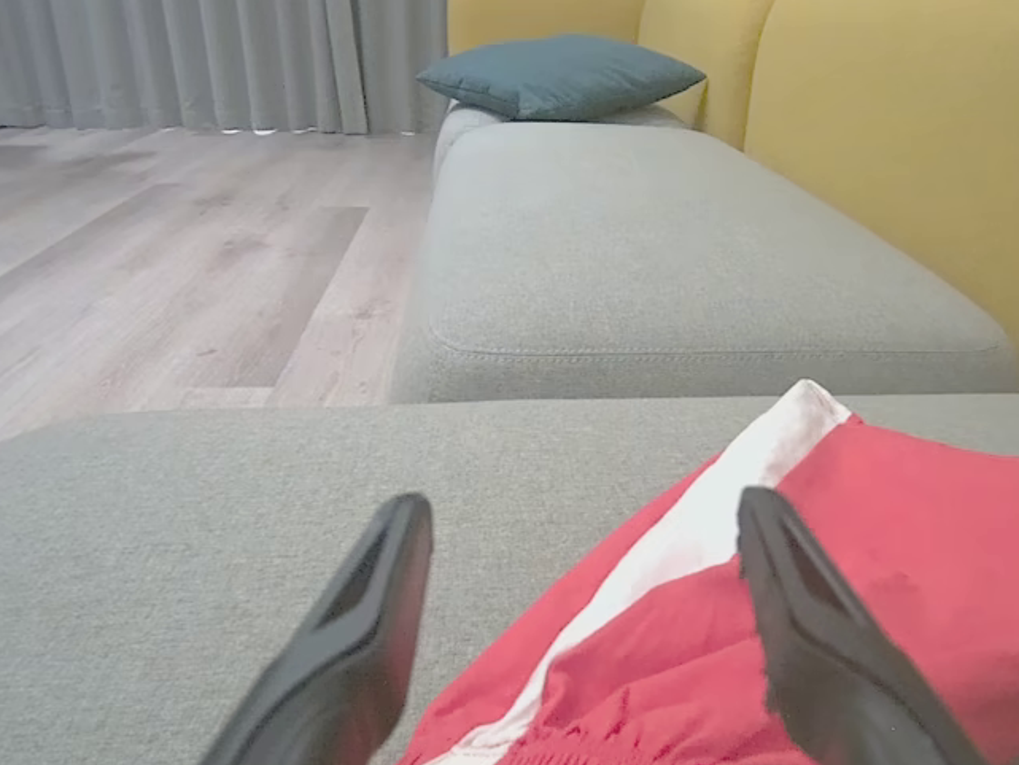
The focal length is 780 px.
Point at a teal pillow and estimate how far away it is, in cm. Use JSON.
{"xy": [561, 77], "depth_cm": 160.0}
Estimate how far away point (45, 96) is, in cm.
332.5
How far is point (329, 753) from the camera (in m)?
0.07
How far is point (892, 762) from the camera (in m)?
0.07
